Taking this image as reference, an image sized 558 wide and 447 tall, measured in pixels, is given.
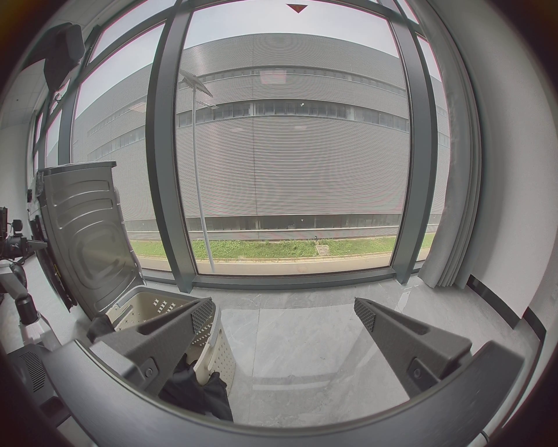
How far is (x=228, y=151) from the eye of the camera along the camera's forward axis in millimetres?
718

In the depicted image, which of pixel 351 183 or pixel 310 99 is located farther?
pixel 351 183

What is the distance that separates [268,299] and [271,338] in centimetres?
25.8

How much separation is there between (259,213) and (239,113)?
1.793 ft

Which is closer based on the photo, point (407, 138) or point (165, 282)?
point (407, 138)

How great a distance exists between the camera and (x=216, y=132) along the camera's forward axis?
0.68m

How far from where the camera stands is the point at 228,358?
381 millimetres

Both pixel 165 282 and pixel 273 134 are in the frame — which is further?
pixel 165 282

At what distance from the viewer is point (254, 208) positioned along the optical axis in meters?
0.83

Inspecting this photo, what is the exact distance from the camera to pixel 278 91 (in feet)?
2.03

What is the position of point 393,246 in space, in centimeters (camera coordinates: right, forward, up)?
(83.5, 94.2, -17.1)

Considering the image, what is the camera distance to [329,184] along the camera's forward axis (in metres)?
0.79

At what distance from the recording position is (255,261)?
3.080 ft

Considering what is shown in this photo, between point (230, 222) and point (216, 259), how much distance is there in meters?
0.29

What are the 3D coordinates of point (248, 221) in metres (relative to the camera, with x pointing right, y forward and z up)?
(-0.176, 0.853, 0.010)

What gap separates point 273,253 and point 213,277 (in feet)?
1.47

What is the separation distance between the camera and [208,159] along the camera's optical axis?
28.71 inches
